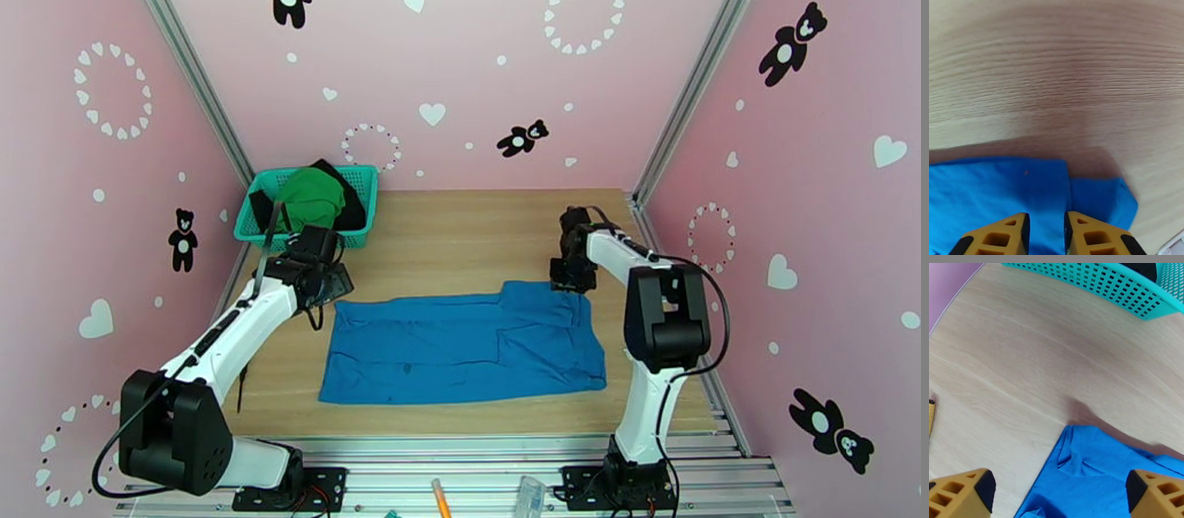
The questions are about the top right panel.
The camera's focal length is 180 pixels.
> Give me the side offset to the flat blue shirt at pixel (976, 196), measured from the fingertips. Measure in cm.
4.9 to the left
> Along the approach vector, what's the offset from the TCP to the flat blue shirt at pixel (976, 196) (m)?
0.018
